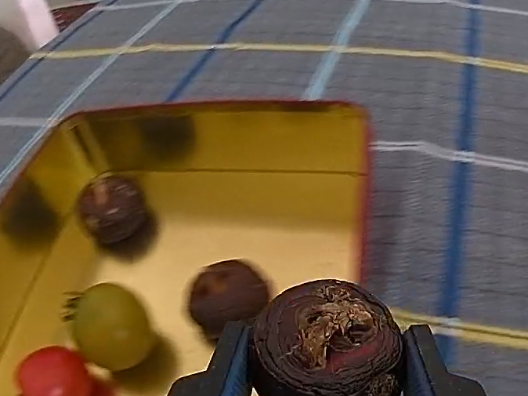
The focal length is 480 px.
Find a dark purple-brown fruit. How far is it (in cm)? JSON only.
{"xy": [327, 354], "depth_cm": 9.9}
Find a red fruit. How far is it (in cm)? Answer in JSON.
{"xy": [55, 379], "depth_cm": 16.0}
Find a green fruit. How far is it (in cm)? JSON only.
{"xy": [113, 327], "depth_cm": 17.2}
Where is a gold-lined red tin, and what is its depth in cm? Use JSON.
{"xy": [245, 143], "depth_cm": 23.9}
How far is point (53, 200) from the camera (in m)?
0.235
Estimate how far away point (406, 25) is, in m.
0.376
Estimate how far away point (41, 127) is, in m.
0.328
